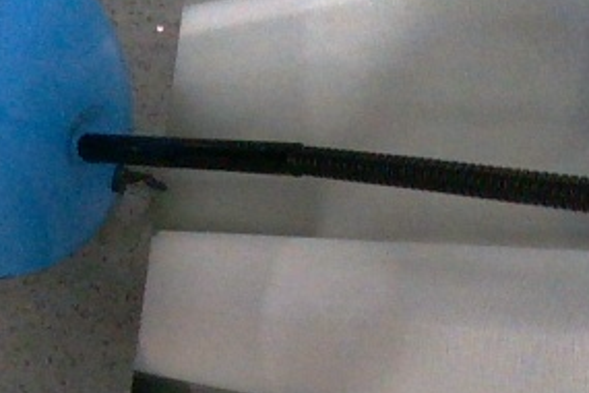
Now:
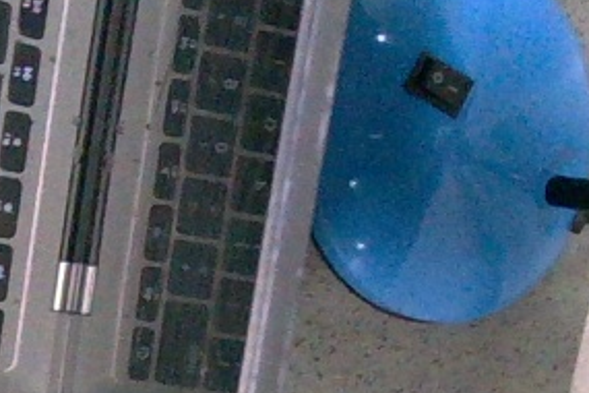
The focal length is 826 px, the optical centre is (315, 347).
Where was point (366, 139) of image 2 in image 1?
out of view
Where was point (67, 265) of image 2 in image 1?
out of view
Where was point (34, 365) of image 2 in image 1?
out of view
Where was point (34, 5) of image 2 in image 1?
out of view
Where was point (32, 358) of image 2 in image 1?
out of view
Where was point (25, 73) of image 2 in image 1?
out of view
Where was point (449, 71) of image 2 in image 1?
out of view
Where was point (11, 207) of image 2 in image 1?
out of view
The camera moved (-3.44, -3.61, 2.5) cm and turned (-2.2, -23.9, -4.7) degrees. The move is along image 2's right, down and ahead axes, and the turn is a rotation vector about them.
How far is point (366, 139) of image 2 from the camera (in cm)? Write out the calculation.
In image 1: out of view, so can't triangulate
Depth by eye ≈ 28.3 cm
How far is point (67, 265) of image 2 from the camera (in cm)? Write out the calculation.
In image 1: out of view, so can't triangulate
Depth by eye ≈ 24.9 cm
